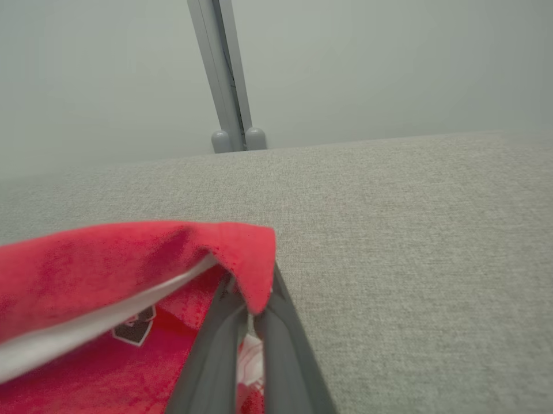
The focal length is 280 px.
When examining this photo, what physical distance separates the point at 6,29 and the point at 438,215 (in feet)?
2.353

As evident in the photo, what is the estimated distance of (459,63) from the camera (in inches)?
19.24

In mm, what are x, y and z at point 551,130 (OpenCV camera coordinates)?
(219, -61, 245)

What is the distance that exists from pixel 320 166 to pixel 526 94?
501 mm

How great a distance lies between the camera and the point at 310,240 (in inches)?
6.41

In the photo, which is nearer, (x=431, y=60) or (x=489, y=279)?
(x=489, y=279)

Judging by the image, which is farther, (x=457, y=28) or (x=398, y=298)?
(x=457, y=28)

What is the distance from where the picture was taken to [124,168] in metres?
0.264

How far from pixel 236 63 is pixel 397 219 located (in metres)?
0.437

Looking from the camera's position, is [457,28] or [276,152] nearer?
[276,152]

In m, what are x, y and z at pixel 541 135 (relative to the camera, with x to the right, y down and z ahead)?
(0.205, -0.055, 0.239)

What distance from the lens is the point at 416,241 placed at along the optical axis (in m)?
0.159

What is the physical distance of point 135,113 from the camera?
559mm

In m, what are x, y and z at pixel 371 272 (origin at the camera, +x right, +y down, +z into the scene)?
(0.047, 0.033, 0.144)

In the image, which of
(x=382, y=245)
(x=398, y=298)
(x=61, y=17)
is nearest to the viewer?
(x=398, y=298)

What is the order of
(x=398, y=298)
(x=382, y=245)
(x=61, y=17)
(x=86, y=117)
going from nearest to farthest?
(x=398, y=298) < (x=382, y=245) < (x=61, y=17) < (x=86, y=117)

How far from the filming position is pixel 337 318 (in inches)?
4.94

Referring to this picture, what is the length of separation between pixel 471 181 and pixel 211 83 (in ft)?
1.505

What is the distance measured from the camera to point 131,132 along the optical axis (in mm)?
587

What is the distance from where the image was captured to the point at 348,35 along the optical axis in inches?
18.46

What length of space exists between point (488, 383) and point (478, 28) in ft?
1.736

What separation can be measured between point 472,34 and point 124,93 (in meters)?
0.589

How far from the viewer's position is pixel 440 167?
0.701 ft
